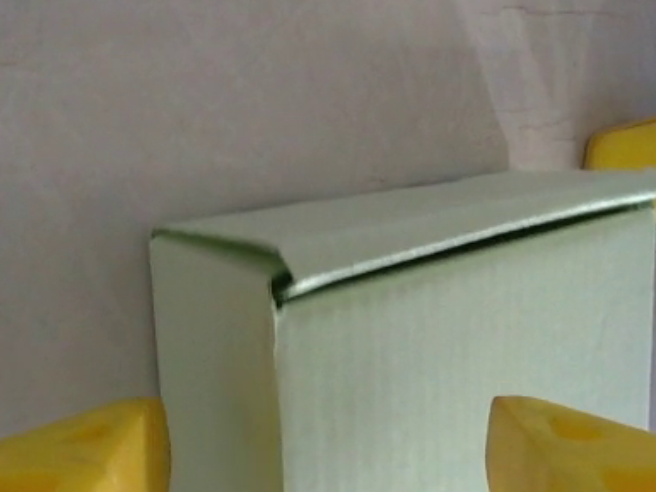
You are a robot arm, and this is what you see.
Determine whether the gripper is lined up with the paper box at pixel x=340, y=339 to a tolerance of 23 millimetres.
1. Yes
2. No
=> 1.
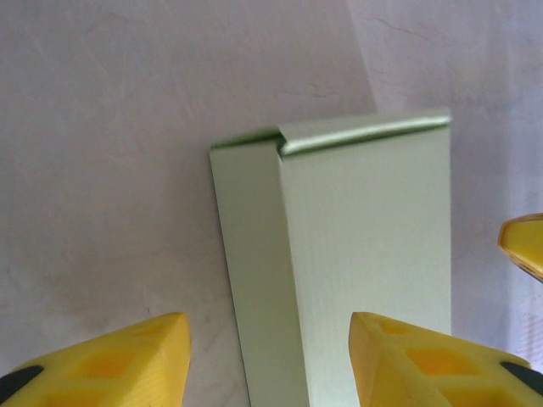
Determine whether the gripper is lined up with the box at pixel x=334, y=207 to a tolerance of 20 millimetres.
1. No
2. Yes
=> 1.
